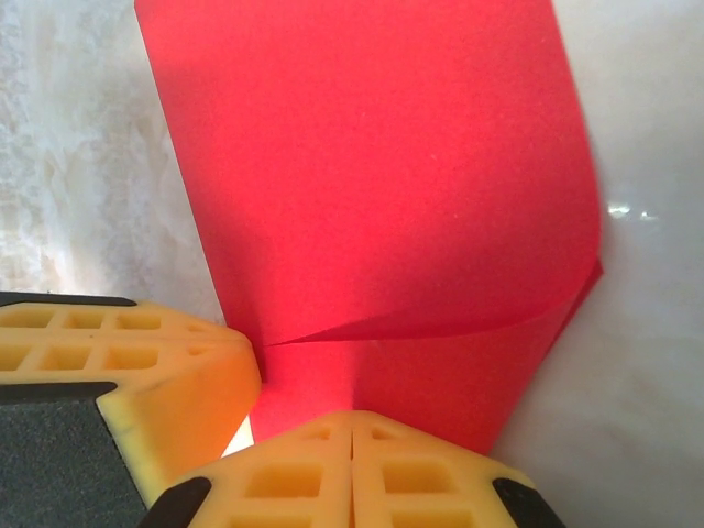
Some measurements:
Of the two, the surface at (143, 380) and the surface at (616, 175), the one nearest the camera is the surface at (616, 175).
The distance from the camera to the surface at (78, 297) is 112 millimeters.
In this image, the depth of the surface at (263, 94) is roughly 97 millimeters.
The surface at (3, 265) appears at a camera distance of 270 millimeters.
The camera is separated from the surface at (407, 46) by 74 millimeters.
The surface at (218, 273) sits 118 millimeters from the camera.
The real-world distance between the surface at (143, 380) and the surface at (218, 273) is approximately 44 millimeters.
